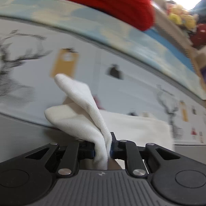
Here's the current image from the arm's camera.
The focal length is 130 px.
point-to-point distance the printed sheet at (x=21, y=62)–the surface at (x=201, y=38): 167.0 cm
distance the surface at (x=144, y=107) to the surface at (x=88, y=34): 33.9 cm
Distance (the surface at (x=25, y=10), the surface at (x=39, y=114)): 42.8 cm
